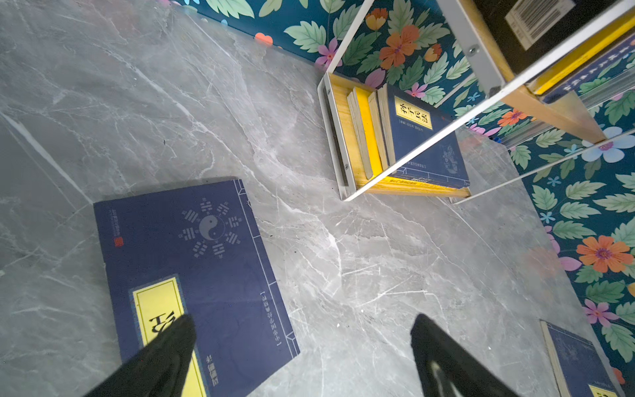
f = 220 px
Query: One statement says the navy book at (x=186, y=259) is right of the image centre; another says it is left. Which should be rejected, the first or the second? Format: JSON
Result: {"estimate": "the first"}
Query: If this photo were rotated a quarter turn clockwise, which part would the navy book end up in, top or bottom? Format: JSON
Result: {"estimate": "top"}
